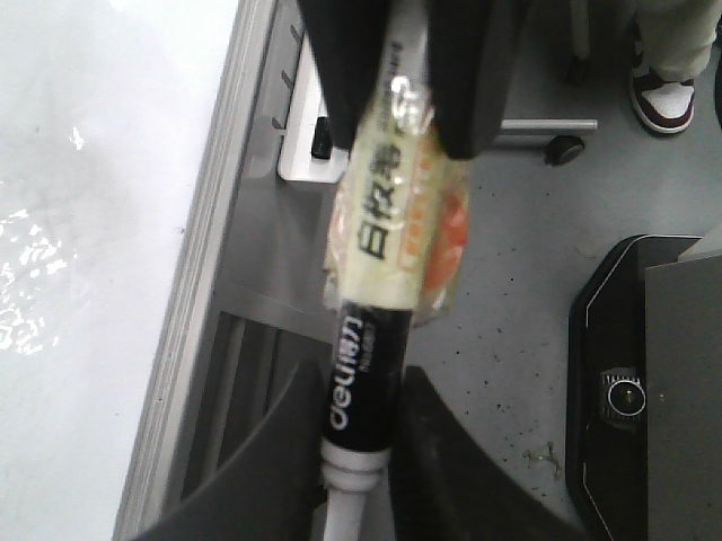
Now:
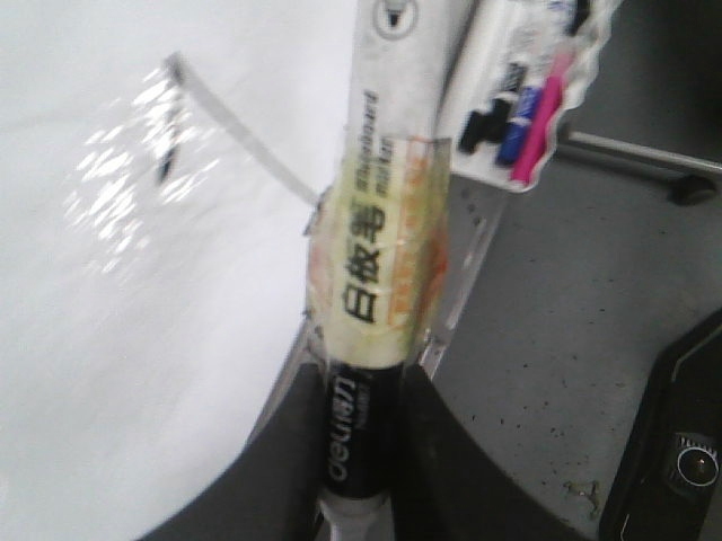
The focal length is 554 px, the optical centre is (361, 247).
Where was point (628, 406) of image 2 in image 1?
[559, 362]
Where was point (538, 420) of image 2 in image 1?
[483, 400]
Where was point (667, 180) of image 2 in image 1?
[540, 146]
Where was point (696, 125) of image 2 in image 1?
[548, 91]
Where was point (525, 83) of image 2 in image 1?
hidden
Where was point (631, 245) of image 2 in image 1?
[521, 213]
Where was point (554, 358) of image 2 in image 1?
[482, 337]
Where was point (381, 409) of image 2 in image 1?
on the gripper
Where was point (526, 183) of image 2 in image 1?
hidden
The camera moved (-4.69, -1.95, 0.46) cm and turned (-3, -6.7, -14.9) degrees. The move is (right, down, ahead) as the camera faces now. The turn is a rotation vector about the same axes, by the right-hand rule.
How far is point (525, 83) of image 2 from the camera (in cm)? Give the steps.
Match in image 1: hidden, so can't triangulate
Depth by eye ≈ 42.3 cm
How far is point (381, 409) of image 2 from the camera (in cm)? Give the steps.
Match in image 1: it moves with the camera, so can't triangulate
Depth by eye ≈ 10.1 cm
